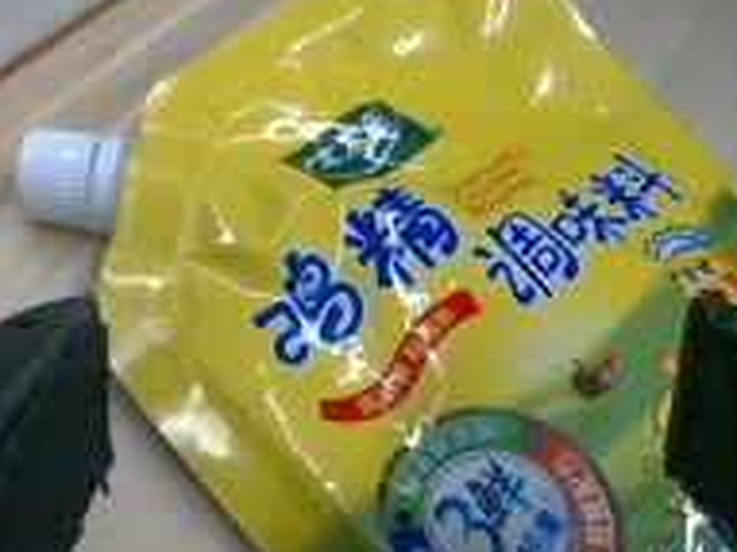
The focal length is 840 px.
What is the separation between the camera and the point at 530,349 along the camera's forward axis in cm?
16.5

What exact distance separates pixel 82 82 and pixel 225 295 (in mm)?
79

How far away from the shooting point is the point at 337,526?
14.4 centimetres

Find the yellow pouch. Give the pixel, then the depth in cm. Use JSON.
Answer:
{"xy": [484, 357], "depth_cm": 16.3}

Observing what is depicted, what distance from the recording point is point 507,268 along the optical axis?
6.84 inches

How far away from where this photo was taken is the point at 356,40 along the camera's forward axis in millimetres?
213

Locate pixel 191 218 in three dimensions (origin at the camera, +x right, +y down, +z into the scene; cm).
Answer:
(-3.7, -1.2, 17.4)

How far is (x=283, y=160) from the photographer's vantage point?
7.40 inches

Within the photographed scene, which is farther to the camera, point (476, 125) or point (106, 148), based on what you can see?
point (476, 125)

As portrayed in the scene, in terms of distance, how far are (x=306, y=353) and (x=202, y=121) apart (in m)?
0.066

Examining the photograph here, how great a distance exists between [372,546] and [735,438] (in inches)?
2.72

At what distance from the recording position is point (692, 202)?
0.657 ft

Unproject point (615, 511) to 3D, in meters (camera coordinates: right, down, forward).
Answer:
(0.043, 0.041, 0.149)

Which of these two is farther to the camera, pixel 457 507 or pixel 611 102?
pixel 611 102

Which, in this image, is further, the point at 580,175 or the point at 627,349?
the point at 580,175

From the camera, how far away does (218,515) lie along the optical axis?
0.155 meters

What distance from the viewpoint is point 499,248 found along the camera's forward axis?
17.6 centimetres

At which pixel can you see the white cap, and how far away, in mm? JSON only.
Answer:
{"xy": [75, 179], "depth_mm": 169}

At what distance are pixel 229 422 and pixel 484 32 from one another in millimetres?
125
